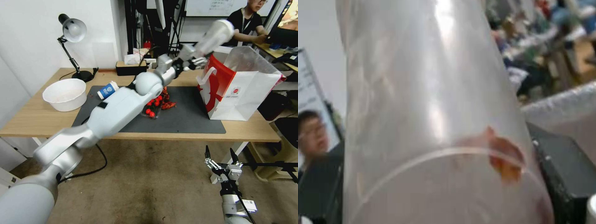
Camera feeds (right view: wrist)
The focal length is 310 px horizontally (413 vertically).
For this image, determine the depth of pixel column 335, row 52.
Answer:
About 2.84 m from the camera.
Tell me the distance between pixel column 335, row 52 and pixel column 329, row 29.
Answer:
Roughly 0.17 m.
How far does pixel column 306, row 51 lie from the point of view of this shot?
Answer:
I'd say 2.59 m.
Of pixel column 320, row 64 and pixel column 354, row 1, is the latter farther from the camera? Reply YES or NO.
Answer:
NO
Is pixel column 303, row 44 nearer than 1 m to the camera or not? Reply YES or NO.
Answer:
NO
